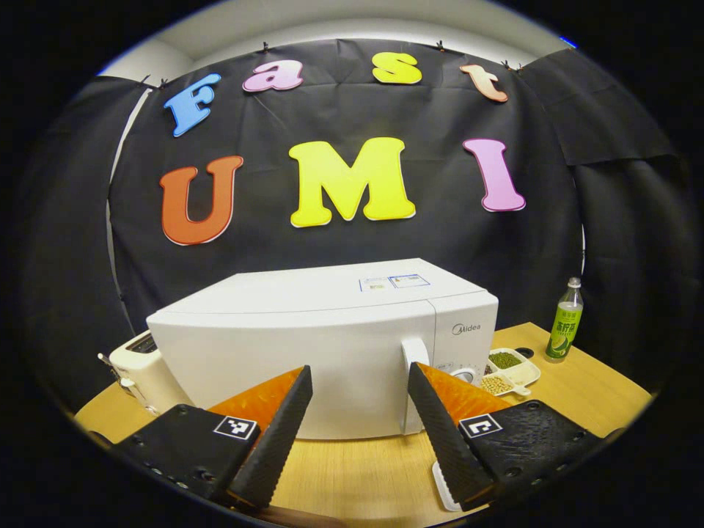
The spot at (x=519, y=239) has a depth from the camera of 604 mm.
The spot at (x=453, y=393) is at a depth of 95 mm.
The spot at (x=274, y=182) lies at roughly 600 mm from the camera.
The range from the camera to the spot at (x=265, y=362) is 196 mm.
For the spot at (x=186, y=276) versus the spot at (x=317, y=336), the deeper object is the spot at (x=186, y=276).
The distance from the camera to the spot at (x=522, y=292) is 624 mm.
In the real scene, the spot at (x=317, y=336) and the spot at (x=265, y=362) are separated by 65 mm, point to point.
